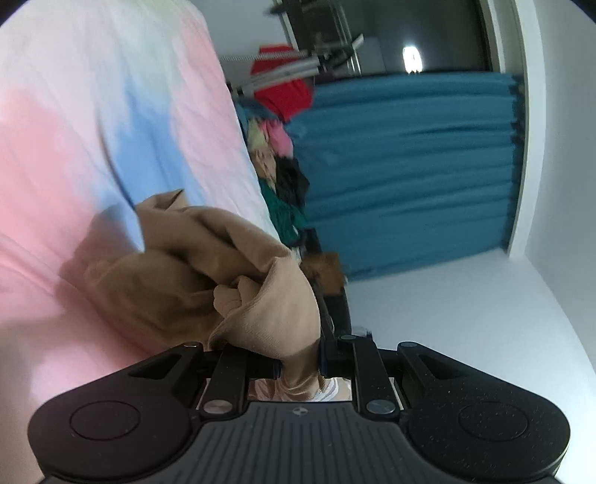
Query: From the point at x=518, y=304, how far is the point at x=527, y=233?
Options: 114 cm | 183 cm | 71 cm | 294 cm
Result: 71 cm
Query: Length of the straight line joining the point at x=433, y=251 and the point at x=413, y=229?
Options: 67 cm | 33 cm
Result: 33 cm
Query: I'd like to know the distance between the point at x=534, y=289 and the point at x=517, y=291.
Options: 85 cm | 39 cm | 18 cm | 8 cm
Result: 18 cm
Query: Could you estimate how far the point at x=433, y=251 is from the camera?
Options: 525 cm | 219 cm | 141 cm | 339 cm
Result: 219 cm
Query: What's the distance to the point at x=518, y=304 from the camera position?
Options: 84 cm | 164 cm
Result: 164 cm
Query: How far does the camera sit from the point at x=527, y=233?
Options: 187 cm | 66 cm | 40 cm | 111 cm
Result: 187 cm
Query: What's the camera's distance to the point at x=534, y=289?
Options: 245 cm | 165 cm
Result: 165 cm
